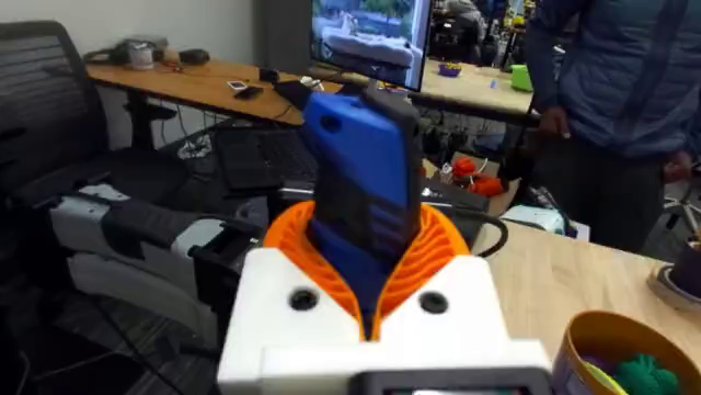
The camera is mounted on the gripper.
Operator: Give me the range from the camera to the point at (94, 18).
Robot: around 2.244 metres
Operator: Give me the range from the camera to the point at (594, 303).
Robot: around 0.686 metres
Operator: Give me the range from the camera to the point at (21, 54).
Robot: around 1.581 metres
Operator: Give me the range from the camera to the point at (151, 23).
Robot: around 2.634 metres
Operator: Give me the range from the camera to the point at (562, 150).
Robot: around 1.384 metres
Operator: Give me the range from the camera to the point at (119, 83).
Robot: around 1.822 metres
